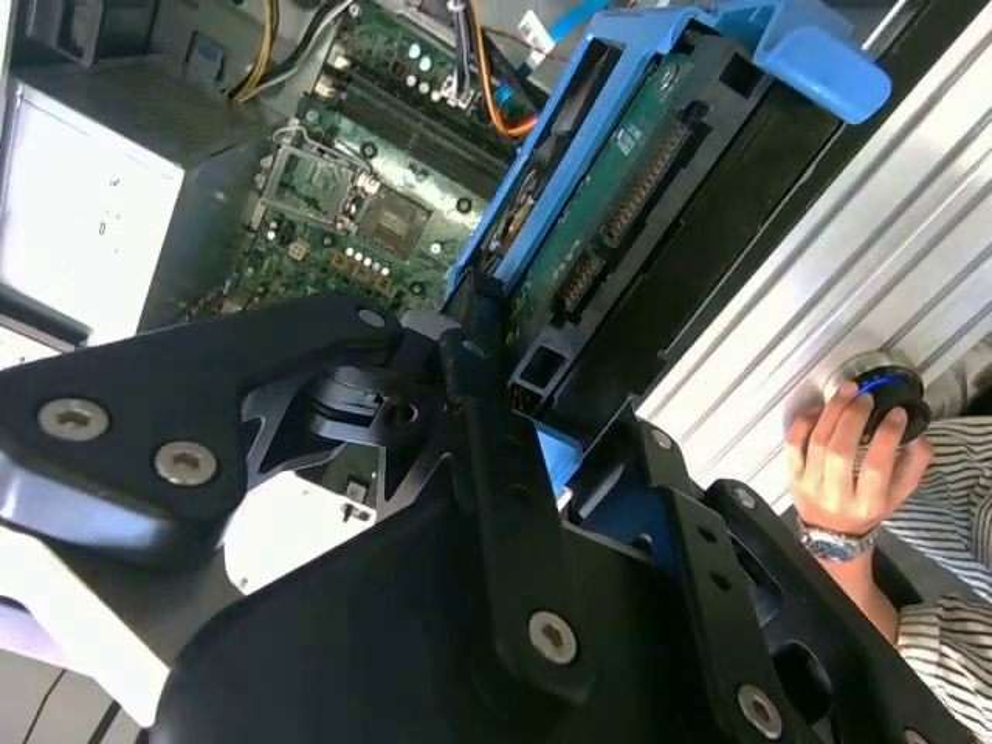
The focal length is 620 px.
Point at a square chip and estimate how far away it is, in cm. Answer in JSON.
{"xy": [394, 220], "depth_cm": 44.6}
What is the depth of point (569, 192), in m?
0.142
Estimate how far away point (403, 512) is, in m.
0.085
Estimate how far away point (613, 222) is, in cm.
11.8
